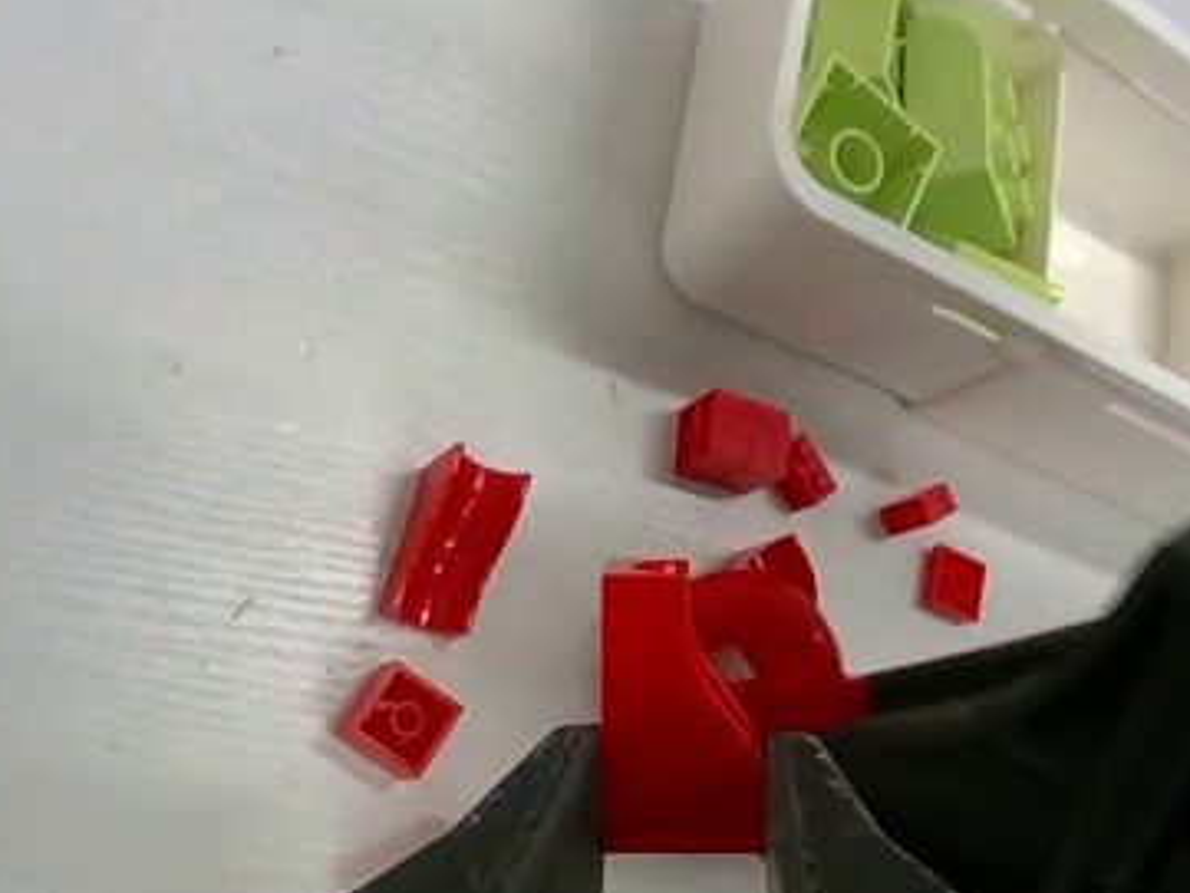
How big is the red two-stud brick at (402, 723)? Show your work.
Actual size ~ 1.8 cm
Endpoints: (357, 693), (440, 748)
Size in the image = sqrt((440 - 357)**2 + (748 - 693)**2) = 100 px
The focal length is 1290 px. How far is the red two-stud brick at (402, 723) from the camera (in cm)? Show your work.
Depth = focal length * actual size / size in the image = 1290 * 1.8 / 100 = 23.2 cm
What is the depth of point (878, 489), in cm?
31.7
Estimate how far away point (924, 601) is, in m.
0.319
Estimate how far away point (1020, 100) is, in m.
0.323
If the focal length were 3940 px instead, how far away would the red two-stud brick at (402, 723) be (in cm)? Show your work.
Depth = focal length * actual size / size in the image = 3940 * 1.8 / 100 = 70.9 cm
